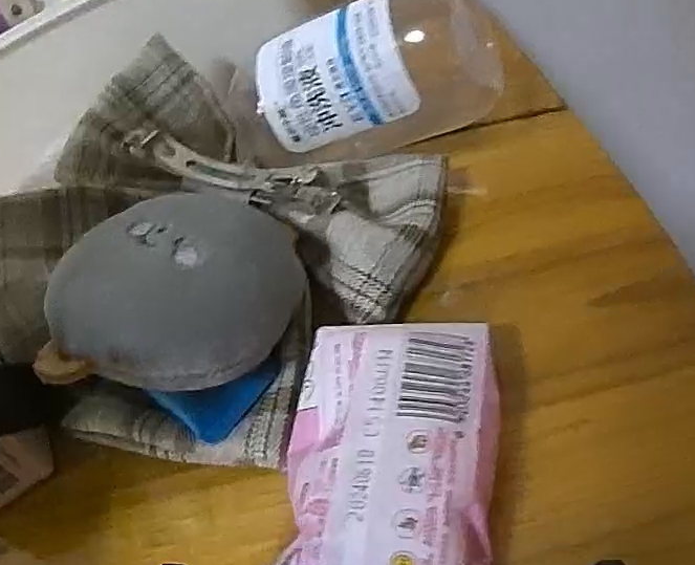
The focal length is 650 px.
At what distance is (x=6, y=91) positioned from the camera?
246mm

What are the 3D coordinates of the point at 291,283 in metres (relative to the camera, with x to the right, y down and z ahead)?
(-0.015, 0.000, 0.169)

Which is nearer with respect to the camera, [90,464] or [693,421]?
[693,421]

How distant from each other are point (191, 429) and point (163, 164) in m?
0.095

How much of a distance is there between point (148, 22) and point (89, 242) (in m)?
0.120

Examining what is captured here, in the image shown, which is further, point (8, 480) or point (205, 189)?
point (205, 189)

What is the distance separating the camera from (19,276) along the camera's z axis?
186 mm

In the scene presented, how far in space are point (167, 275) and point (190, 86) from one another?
0.099m

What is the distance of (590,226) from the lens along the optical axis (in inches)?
7.26

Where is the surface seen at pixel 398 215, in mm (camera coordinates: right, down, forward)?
(15, -20, 192)

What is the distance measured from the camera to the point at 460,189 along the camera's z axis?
0.688ft

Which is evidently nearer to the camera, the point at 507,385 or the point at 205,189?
the point at 507,385

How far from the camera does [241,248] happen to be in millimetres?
167

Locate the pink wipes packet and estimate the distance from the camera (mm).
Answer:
(387, 502), 121 mm

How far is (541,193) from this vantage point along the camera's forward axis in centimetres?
19.9

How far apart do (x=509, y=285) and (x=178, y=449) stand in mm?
102

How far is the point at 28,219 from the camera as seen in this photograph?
19.6 centimetres

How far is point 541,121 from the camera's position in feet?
0.738
